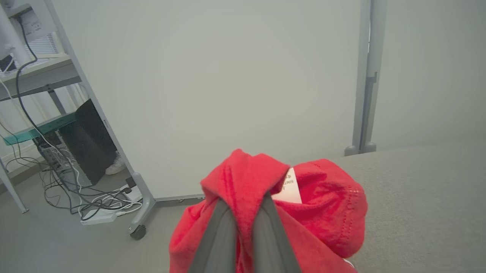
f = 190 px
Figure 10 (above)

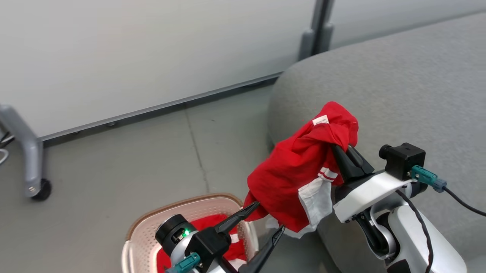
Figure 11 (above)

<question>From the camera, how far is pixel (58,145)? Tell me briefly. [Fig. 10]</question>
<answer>Roughly 1.215 metres from the viewpoint.</answer>
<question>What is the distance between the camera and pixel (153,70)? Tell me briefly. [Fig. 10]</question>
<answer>It's 0.659 metres away.</answer>
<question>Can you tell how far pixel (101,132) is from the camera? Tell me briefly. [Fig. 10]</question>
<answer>I'd estimate 1.435 metres.</answer>
